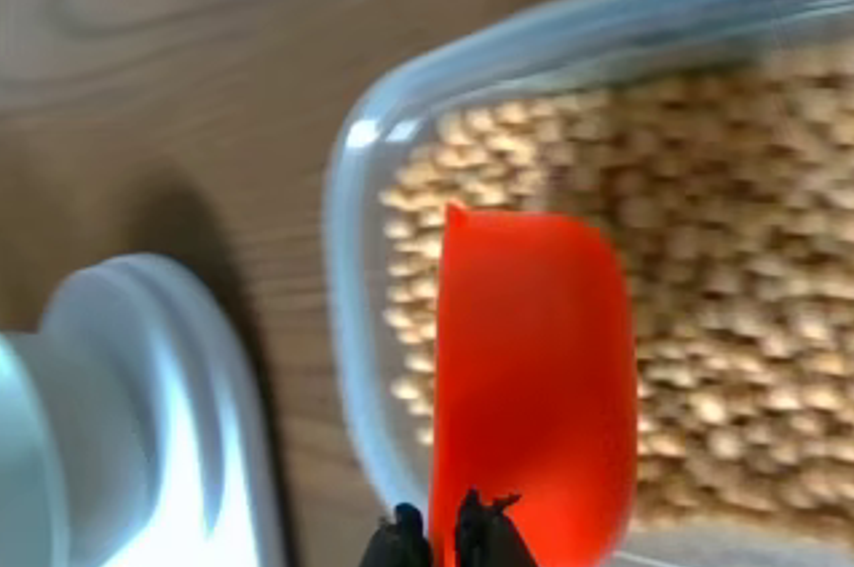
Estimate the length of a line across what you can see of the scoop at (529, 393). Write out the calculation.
Real size ≈ 3.0 cm
Opposite edges: (436, 390), (632, 398)
Size in pixels = √((632 - 436)² + (398 - 390)²) = 196 px
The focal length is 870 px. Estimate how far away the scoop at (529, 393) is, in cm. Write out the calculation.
Distance from the camera = focal length · real size / size in pixels = 870 · 3.0 / 196 = 13.3 cm
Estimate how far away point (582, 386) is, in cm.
12.7
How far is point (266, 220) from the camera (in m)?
0.352
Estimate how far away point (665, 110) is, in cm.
17.8
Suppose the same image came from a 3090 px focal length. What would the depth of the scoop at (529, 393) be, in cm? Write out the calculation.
Distance from the camera = focal length · real size / size in pixels = 3090 · 3.0 / 196 = 47.3 cm
